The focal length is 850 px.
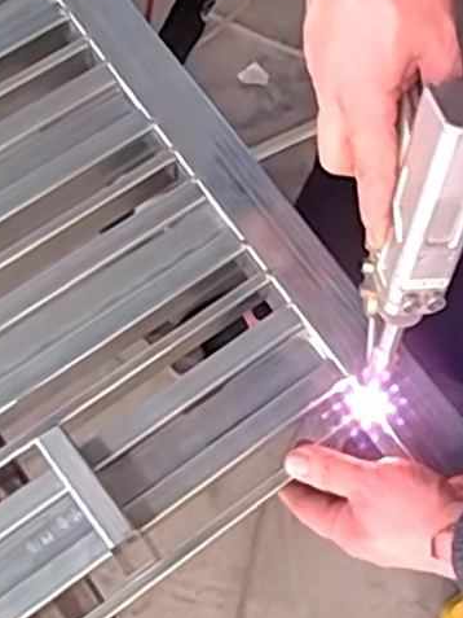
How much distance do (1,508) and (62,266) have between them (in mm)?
172

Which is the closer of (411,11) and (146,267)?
(411,11)

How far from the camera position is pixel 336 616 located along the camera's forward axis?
1.230 meters

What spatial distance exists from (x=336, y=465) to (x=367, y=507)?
0.037 meters

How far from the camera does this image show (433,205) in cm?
43.8

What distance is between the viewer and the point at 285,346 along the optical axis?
0.616 metres

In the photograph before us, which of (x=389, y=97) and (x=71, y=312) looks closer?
(x=389, y=97)

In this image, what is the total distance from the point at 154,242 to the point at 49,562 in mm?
233

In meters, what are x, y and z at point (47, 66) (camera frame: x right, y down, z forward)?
(-0.145, -0.190, 0.660)

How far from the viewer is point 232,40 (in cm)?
147.9

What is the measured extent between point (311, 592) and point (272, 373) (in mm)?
722

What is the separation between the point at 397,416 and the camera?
57.9 centimetres

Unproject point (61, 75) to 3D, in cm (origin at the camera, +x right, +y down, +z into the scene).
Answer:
(-13.3, -18.2, 65.9)

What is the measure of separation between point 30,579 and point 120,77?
14.73 inches

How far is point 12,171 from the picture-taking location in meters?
0.633

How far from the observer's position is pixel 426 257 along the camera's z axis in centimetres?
46.6

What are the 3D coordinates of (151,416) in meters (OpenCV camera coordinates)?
(-0.055, 0.073, 0.586)

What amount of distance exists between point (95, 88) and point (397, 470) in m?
0.363

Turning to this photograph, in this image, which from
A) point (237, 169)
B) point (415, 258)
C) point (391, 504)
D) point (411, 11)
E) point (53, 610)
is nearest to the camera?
point (411, 11)

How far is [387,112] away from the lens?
44.8cm

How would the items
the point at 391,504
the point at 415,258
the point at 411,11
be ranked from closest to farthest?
the point at 411,11, the point at 415,258, the point at 391,504

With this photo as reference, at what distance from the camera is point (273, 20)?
1.511 meters

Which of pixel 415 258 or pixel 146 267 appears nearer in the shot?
pixel 415 258
